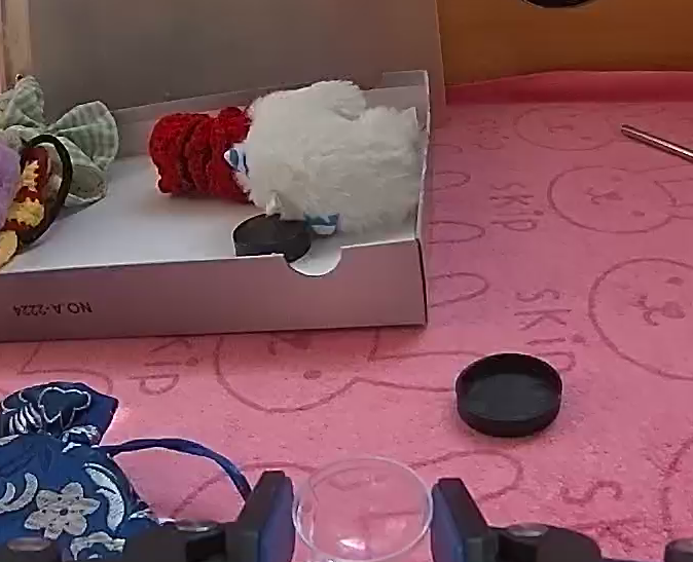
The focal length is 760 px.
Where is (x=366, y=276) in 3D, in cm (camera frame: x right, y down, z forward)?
(0.7, -0.2, 26.6)

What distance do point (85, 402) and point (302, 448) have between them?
0.07 metres

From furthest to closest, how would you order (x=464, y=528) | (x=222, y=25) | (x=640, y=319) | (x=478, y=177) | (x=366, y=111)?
(x=222, y=25), (x=478, y=177), (x=366, y=111), (x=640, y=319), (x=464, y=528)

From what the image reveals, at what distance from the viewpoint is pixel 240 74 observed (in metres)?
0.48

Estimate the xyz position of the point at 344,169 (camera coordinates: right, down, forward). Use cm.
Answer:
(-0.1, -4.8, 32.3)

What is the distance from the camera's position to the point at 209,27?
1.573ft

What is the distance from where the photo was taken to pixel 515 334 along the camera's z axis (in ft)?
0.87

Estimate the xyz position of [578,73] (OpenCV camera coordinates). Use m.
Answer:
(0.151, -0.137, 0.474)

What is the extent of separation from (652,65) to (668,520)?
381 millimetres

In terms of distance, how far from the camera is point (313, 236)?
340 millimetres

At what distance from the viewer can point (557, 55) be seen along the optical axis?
48.2 centimetres

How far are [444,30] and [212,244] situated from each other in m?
0.23

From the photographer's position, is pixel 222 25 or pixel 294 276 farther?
pixel 222 25

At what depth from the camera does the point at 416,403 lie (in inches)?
9.42

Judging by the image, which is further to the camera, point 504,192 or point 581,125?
point 581,125

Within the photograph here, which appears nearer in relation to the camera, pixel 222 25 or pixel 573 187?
pixel 573 187

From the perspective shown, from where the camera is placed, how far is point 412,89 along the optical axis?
0.45 metres

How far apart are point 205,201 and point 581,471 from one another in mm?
261

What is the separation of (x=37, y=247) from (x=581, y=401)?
291 millimetres

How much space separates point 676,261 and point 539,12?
248mm

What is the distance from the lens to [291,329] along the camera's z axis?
28.0cm

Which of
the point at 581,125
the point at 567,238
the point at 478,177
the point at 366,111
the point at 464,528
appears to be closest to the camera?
the point at 464,528

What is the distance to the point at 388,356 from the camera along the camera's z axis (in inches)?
10.39
